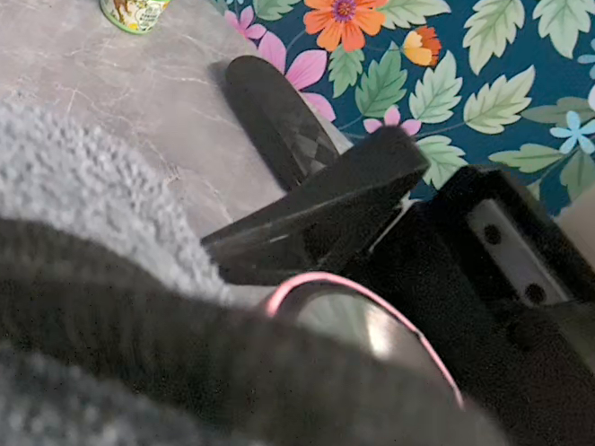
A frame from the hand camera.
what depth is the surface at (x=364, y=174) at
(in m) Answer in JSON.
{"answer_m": 0.197}
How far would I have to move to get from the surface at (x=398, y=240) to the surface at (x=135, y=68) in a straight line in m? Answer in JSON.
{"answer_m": 0.424}
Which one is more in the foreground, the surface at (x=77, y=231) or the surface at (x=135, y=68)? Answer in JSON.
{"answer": "surface at (x=77, y=231)"}
